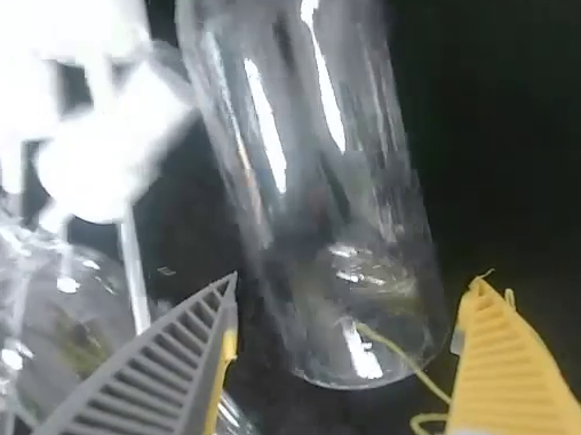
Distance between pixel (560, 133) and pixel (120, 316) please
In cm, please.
Best guess: 13.9cm.
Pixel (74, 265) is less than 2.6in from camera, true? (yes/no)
No.
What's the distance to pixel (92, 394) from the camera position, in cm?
Maybe 8.8cm.
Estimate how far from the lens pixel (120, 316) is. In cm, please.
Close to 16.3cm.
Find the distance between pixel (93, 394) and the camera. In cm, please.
Approximately 8.8cm.
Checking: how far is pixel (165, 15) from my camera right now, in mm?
It's 142mm away.
